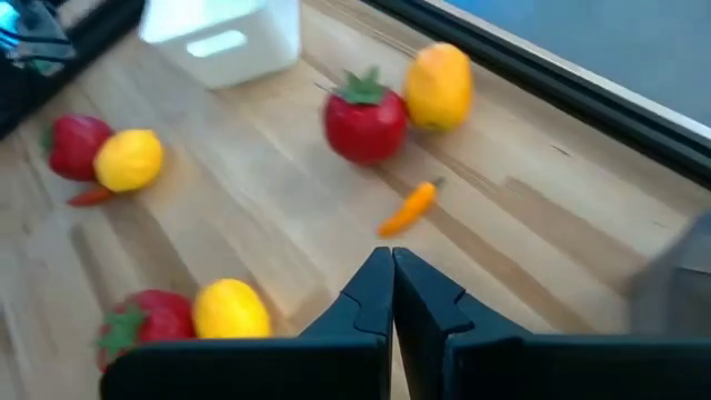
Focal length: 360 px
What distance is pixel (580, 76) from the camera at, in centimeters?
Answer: 28.3 centimeters
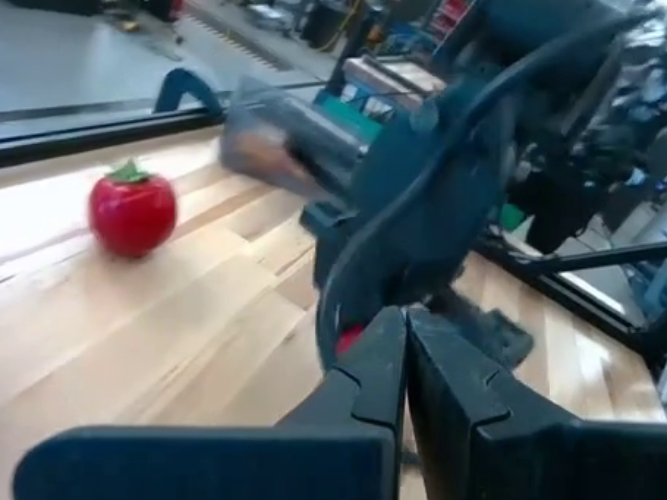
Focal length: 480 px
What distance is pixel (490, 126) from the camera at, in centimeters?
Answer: 19.0 centimeters
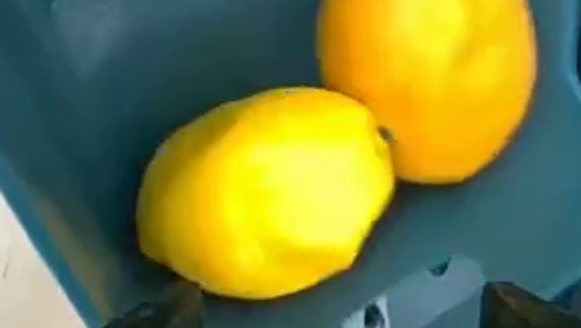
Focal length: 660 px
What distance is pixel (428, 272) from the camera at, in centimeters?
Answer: 18.7 centimeters
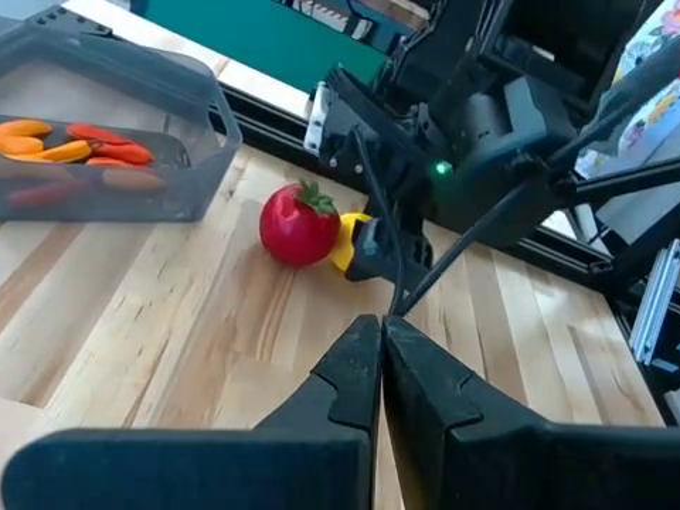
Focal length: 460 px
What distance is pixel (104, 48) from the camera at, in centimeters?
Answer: 44.1 centimeters
